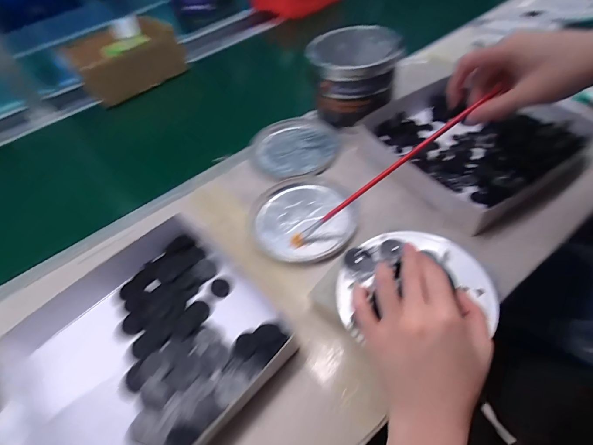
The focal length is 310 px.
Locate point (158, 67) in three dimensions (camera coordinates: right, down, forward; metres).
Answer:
(-0.296, -0.332, 0.672)

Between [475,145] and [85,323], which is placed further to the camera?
[475,145]

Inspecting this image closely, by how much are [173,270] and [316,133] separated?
28.9 centimetres

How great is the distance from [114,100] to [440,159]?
2.144 ft

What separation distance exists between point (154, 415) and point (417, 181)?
0.351 m

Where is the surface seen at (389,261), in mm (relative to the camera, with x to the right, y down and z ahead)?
(82, 34, 277)

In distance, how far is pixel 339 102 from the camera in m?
0.444

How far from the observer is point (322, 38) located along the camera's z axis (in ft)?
1.552

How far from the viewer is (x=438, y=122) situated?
463 millimetres

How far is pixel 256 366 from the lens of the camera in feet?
0.901

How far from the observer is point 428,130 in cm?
45.3

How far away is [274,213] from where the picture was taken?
40.0cm

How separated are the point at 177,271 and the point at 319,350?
186 millimetres

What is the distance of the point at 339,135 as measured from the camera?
0.473 m

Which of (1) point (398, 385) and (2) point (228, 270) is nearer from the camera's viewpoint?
(1) point (398, 385)

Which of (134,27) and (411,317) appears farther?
(134,27)

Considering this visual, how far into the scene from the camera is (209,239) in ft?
1.226

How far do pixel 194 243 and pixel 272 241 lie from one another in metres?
0.093

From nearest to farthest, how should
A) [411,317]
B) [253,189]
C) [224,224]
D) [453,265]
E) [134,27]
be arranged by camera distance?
[411,317] → [453,265] → [224,224] → [253,189] → [134,27]

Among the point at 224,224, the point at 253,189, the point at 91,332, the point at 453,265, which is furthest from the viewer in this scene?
the point at 253,189

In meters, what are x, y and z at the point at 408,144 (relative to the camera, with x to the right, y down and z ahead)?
(0.161, -0.112, 0.450)

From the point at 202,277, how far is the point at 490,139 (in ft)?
1.335

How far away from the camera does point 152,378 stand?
289mm
